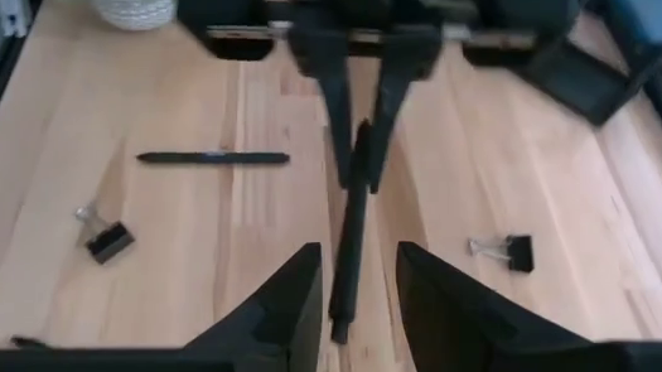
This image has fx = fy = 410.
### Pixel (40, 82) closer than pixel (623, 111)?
Yes

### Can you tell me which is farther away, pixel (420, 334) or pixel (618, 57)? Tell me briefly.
I'd go with pixel (618, 57).

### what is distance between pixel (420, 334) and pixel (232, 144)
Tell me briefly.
Roughly 13 inches.

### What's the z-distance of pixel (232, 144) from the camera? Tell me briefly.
It's 16 inches away.

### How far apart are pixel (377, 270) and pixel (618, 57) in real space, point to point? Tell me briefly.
approx 18 inches

